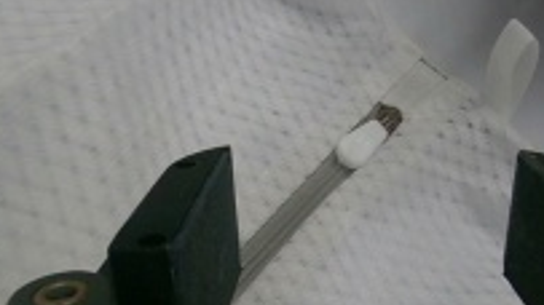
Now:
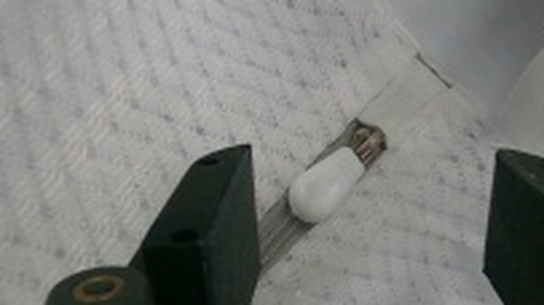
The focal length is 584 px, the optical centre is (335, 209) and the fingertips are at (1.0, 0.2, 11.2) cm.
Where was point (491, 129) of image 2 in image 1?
[480, 104]
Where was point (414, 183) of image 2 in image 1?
[423, 138]
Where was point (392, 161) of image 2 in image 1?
[407, 127]
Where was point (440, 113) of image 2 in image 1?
[441, 96]
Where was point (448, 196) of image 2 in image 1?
[447, 146]
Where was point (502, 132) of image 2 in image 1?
[488, 105]
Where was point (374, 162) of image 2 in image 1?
[394, 129]
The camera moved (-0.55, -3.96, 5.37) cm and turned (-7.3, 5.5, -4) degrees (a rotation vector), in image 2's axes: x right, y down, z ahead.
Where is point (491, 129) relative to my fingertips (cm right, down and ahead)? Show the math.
In image 1: (480, 104)
Lens distortion: small
Corrected for the turn = (480, 104) rotated by (7.3, -5.5, 4) degrees = (435, 37)
Parallax in y = 37 - 129 = -92 px
Pixels from centre = 37 - 209 = -172 px
Depth = (focal length × move down - pixels from centre × move ahead) / parallax = (584 × (-3.96) - (-172) × 5.37) / (-92) = (-2312.64 - (-923.64)) / (-92) = -1389 / (-92) = 15.1 cm
Right of the camera = (x - centre x) × depth / focal length = (491 - 335) × 15.1 / 584 = 4.0 cm
Down from the camera = (y - centre y) × depth / focal length = (129 - 209) × 15.1 / 584 = -2.1 cm
Offset = (right, down, depth) - fingertips = (4.0, -2.1, 15.1) - (1.0, 0.2, 11.2) = (3.0, -2.3, 3.9) cm
Would the fingertips close on that exact spot? no
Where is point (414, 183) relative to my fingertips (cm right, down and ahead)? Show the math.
In image 1: (423, 138)
Lens distortion: small
Corrected for the turn = (423, 138) rotated by (7.3, -5.5, 4) degrees = (375, 67)
Parallax in y = 67 - 183 = -116 px
Pixels from centre = 67 - 209 = -142 px
Depth = (focal length × move down - pixels from centre × move ahead) / parallax = (584 × (-3.96) - (-142) × 5.37) / (-116) = (-2312.64 - (-762.54)) / (-116) = -1550.1 / (-116) = 13.4 cm
Right of the camera = (x - centre x) × depth / focal length = (414 - 335) × 13.4 / 584 = 1.8 cm
Down from the camera = (y - centre y) × depth / focal length = (183 - 209) × 13.4 / 584 = -0.6 cm
Offset = (right, down, depth) - fingertips = (1.8, -0.6, 13.4) - (1.0, 0.2, 11.2) = (0.8, -0.8, 2.2) cm
Would the fingertips close on that exact spot? no
